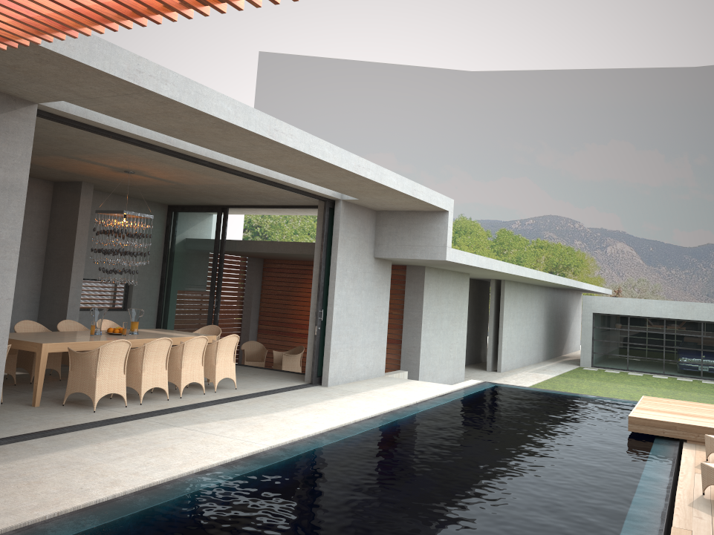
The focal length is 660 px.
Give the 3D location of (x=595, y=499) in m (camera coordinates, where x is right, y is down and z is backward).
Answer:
(2.12, 2.06, -6.00)

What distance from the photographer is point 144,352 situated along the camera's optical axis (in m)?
8.71

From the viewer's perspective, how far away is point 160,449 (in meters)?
6.66

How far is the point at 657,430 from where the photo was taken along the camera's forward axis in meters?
8.96

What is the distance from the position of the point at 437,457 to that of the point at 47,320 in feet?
25.8

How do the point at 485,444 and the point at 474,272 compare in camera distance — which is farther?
the point at 474,272

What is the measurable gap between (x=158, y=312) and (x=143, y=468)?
8825 millimetres

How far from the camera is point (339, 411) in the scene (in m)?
9.32

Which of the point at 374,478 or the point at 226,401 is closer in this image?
the point at 374,478

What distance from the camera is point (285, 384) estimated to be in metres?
11.2

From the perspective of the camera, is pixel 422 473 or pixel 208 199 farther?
pixel 208 199

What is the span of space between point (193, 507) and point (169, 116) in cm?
359

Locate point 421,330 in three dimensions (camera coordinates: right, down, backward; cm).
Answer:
(148, 144, -1520)

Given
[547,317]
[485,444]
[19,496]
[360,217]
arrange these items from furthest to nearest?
[547,317], [360,217], [485,444], [19,496]

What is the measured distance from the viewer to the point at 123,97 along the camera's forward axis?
5803 mm

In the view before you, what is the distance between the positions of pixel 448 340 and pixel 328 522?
12.1 m

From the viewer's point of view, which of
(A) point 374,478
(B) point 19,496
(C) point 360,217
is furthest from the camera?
(C) point 360,217

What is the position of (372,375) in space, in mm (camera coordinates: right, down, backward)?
(306, 2093, -13024)

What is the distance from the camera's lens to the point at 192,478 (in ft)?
19.0

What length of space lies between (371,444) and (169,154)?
428cm

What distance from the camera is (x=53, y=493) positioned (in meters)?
5.15

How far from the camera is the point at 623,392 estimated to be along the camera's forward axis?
1872cm

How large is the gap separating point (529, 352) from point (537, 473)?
61.2ft
